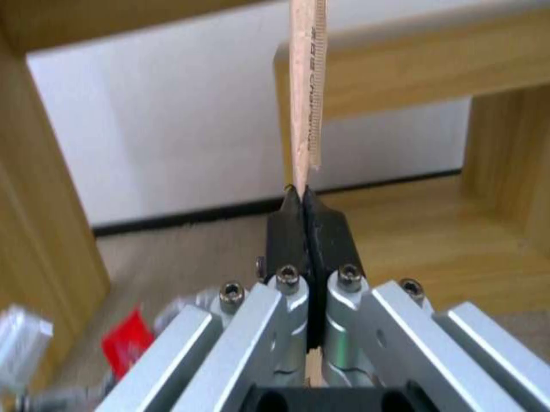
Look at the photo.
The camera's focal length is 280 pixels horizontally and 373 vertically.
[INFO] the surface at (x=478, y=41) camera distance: 432 mm.
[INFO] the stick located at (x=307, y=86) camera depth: 124 mm.
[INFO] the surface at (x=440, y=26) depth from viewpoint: 430 mm.
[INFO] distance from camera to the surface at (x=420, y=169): 1050 mm.
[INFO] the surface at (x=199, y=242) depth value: 1052 mm.
